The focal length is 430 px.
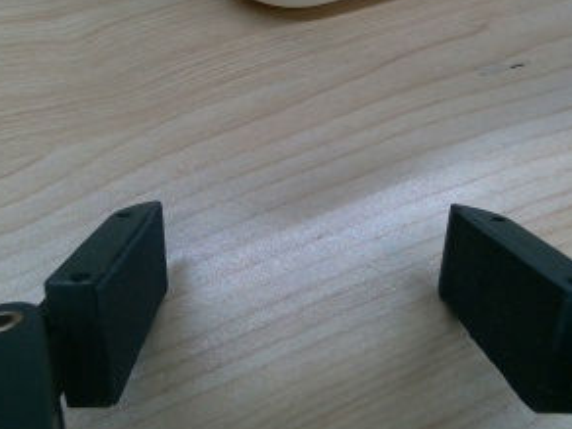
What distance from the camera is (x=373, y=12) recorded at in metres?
0.158

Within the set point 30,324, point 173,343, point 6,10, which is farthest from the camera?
point 6,10

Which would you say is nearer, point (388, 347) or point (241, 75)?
point (388, 347)

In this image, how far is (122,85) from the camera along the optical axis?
136mm

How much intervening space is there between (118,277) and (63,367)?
0.016m

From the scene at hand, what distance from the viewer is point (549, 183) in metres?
0.125

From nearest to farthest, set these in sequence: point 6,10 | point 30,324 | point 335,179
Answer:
point 30,324, point 335,179, point 6,10

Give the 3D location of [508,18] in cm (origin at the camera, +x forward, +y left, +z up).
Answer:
(16.0, -8.2, 7.3)

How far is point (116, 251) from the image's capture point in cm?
7.2

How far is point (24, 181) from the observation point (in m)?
0.117

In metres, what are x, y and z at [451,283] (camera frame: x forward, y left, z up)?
(0.100, -0.038, -0.016)

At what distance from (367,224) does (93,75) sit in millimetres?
101

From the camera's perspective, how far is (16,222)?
11.1 centimetres

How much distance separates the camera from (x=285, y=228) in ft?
0.377

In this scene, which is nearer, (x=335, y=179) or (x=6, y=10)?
(x=335, y=179)

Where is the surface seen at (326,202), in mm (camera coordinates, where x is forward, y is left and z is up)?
(119, -11, 3)

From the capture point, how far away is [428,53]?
14.9 cm

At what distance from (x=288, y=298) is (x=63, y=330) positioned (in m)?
0.054

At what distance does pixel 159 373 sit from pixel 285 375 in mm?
29

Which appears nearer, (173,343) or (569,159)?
(173,343)

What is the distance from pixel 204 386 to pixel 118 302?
37 millimetres

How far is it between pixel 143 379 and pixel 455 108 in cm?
11.9

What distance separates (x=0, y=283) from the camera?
10.3 centimetres
